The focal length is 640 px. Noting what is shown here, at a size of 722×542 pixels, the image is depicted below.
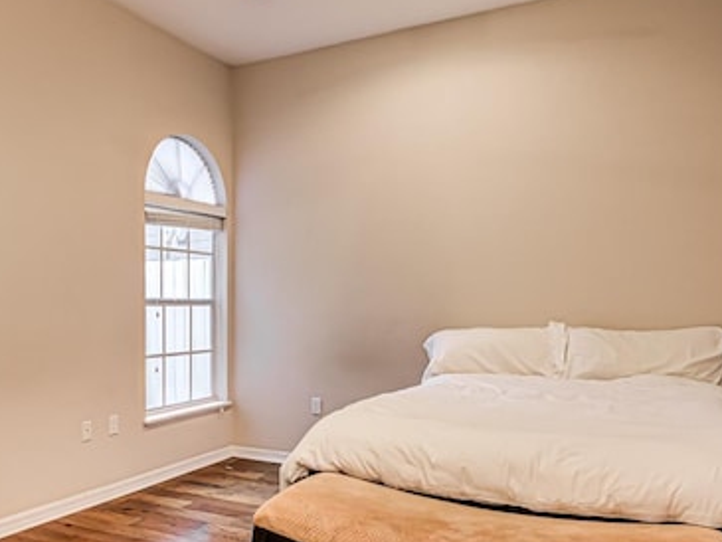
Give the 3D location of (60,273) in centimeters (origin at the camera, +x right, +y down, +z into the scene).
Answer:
(-163, 2, 332)

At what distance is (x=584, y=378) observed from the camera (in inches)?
131

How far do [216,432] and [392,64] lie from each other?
9.20 feet

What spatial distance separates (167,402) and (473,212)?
7.76ft

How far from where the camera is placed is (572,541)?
1.62 m

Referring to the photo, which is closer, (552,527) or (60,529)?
(552,527)

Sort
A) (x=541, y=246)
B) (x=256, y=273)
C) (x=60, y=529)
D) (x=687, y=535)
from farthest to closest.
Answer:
(x=256, y=273)
(x=541, y=246)
(x=60, y=529)
(x=687, y=535)

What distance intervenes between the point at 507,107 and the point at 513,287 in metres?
1.08

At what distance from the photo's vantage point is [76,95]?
346 centimetres

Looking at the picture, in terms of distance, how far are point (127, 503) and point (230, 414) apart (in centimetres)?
127

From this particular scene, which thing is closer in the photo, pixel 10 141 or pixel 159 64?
pixel 10 141

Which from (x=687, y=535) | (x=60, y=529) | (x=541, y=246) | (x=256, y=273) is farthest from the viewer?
(x=256, y=273)

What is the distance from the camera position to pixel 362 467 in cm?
210

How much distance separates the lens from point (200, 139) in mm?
4443

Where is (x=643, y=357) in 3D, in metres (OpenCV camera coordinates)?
(1.40, 0.44, 3.32)

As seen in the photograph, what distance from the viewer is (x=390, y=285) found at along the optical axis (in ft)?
13.8

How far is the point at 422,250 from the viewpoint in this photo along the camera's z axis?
13.6 feet

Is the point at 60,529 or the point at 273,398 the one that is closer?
the point at 60,529

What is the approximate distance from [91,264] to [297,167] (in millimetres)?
1633

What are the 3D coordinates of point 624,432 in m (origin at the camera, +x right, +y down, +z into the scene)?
(0.80, 0.50, 2.02)

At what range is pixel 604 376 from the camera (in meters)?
3.32

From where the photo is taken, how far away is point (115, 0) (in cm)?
372

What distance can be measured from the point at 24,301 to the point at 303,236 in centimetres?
194
